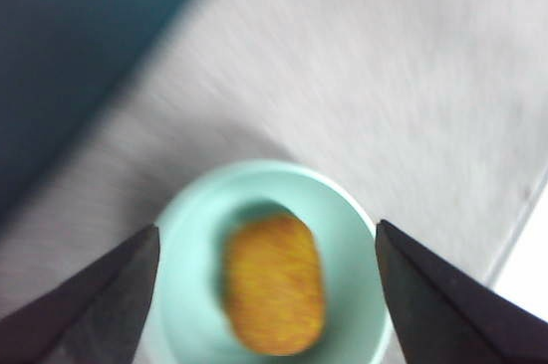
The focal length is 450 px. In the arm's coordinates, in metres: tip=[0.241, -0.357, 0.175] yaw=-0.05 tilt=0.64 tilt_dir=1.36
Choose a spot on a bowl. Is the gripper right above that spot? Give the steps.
Bowl: at (187, 327)
Where the gripper would land: (246, 245)
Gap right in the image ≈ -0.030 m
Gap up in the image ≈ -0.043 m
Image right, in the arm's axes = (cos(yaw), sin(yaw)) = (cos(-0.05), sin(-0.05)) = (0.999, -0.050)
Image up, in the arm's axes = (-sin(yaw), cos(yaw)) = (0.050, 0.999)
Move = gap right * image right + gap up * image up = -0.030 * (0.999, -0.050) + (-0.043) * (0.050, 0.999) = (-0.032, -0.041) m
Goal = tip + move = (0.241, -0.357) + (-0.032, -0.041) = (0.209, -0.398) m
Distance to move = sqrt((-0.032)^2 + (-0.041)^2) = 0.052 m
Lined up (within 0.02 m)? 0.052 >= 0.02, so no
